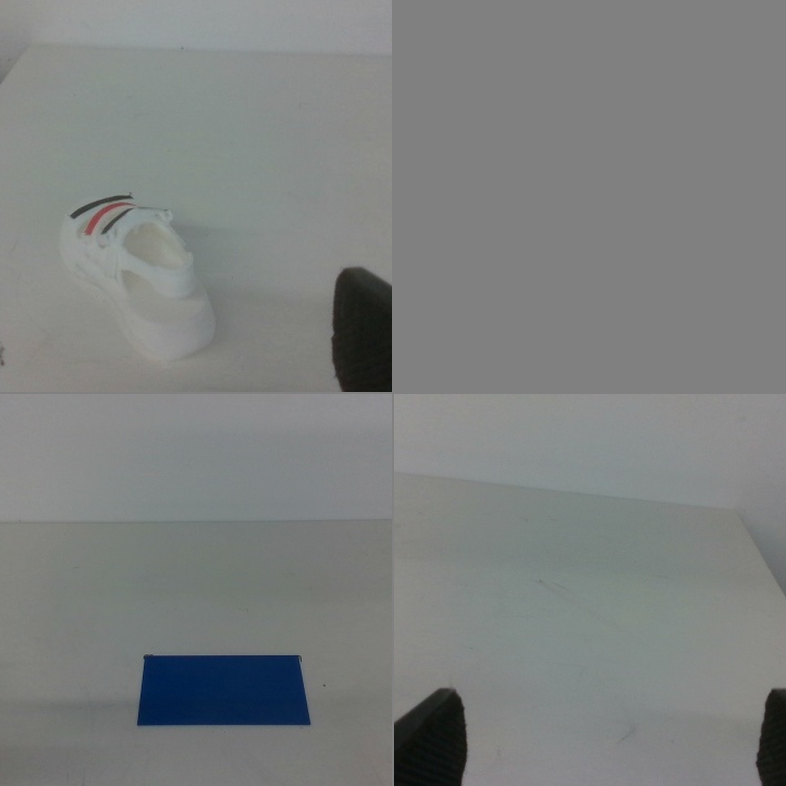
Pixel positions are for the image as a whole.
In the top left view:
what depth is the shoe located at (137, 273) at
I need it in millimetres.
283
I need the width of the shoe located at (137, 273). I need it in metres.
0.052
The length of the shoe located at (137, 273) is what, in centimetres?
10.5
